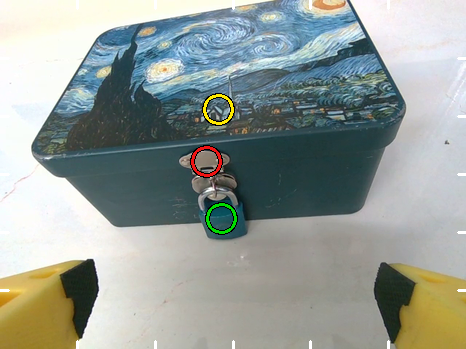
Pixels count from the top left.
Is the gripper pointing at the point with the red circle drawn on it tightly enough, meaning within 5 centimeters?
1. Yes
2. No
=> 1.
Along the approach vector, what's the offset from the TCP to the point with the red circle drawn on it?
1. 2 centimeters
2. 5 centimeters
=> 2.
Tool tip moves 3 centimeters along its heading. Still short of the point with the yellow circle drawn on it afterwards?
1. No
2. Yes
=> 2.
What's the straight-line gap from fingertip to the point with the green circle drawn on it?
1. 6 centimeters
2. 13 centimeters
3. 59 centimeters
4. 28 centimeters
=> 1.
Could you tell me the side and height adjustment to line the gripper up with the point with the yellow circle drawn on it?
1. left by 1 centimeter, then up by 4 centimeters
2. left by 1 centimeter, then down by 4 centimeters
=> 1.
